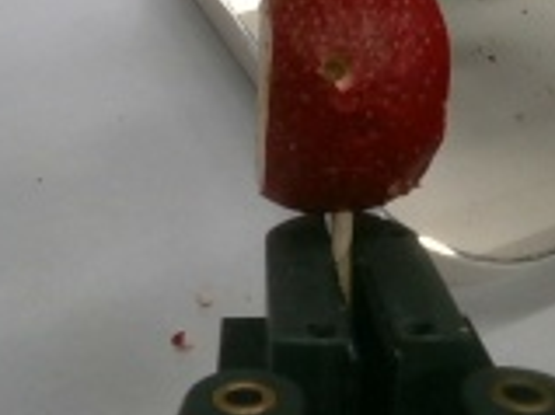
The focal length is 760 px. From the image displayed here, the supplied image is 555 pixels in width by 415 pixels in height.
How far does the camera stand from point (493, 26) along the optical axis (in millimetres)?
238

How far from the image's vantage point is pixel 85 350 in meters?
0.141

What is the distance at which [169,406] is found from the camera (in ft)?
0.454

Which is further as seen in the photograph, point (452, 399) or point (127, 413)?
point (127, 413)

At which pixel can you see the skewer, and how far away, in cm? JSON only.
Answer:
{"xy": [336, 252], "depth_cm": 9.1}

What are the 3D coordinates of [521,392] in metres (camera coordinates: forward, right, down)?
(0.070, 0.022, 0.017)

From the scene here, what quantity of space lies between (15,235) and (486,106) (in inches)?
5.14

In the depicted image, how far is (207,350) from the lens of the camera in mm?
147

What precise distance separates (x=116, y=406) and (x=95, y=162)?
0.059 meters

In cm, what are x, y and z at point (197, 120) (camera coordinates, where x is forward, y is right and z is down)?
(18.6, -2.0, -2.1)

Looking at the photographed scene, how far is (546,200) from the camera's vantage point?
19.4cm

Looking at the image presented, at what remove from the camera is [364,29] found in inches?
3.10

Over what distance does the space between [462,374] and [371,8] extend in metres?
0.038

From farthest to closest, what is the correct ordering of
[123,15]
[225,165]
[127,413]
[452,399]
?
[123,15] > [225,165] > [127,413] > [452,399]

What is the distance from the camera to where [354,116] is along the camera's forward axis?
80 mm

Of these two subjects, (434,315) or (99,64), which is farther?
(99,64)

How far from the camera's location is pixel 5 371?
13.5 centimetres
